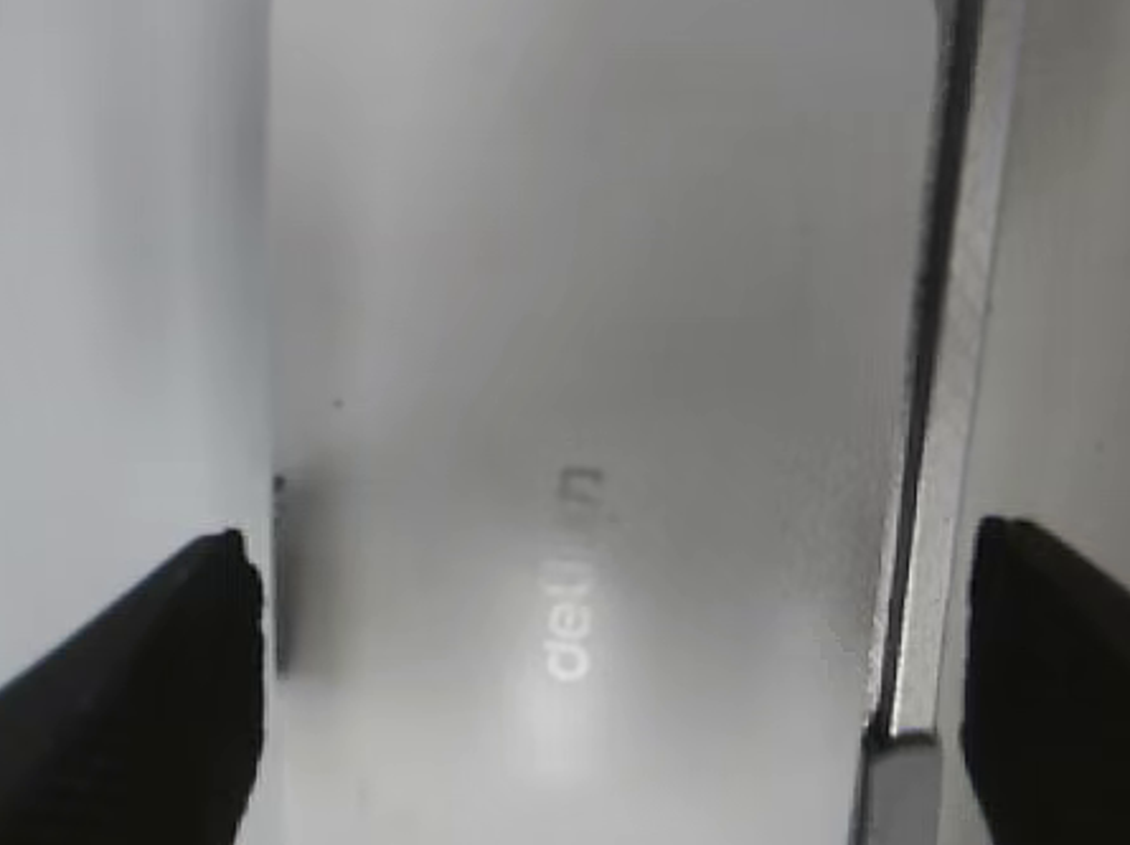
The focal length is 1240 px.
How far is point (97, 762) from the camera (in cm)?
8.4
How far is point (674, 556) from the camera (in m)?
0.12
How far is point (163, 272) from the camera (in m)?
0.15
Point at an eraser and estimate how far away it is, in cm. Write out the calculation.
Position in the image: (595, 295)
Endpoints: (278, 430), (897, 430)
Apparent size = 897 − 278 = 619 px
True size ≈ 6.1 cm
Distance = focal length × true size ÷ apparent size = 1240 × 6.1 ÷ 619 = 12.2 cm
